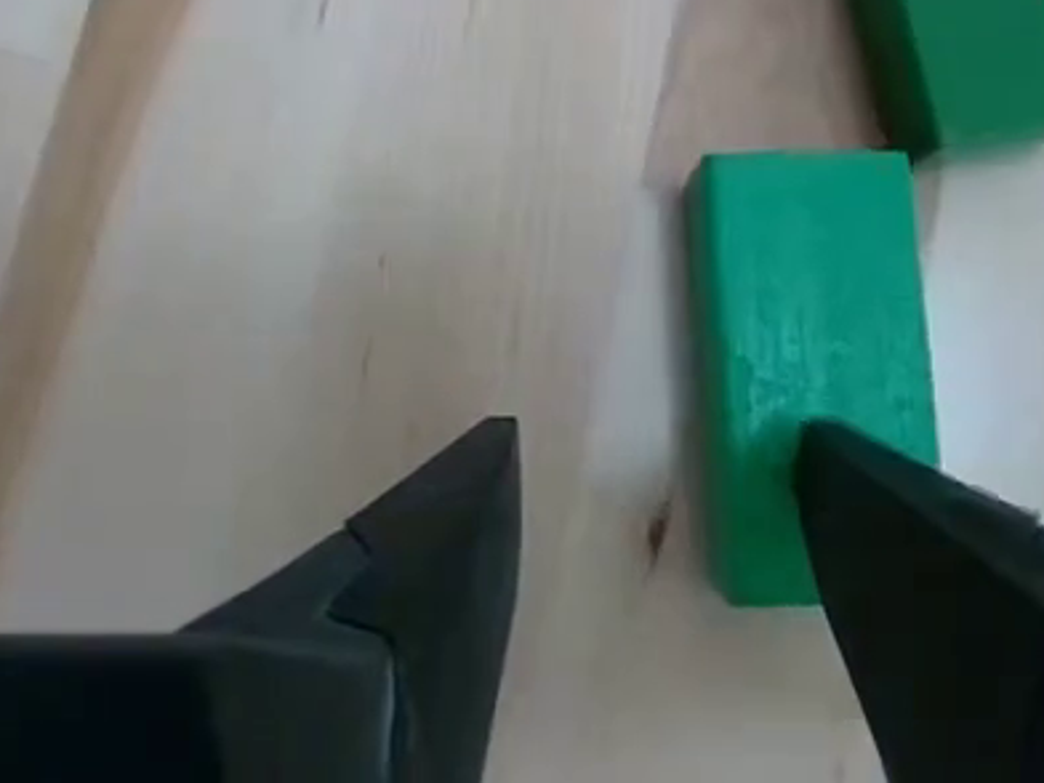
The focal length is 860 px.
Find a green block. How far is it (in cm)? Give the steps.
Position in the image: (805, 272)
Edges: (700, 384), (929, 369)
Span in pixels = sqrt((929 - 700)^2 + (384 - 369)^2) = 229 px
Physical span ≈ 3.0 cm
Depth = focal length * physical span / span in pixels = 860 * 3.0 / 229 = 11.3 cm
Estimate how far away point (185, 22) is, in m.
0.130
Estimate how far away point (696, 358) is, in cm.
12.5
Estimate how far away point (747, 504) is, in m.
0.112
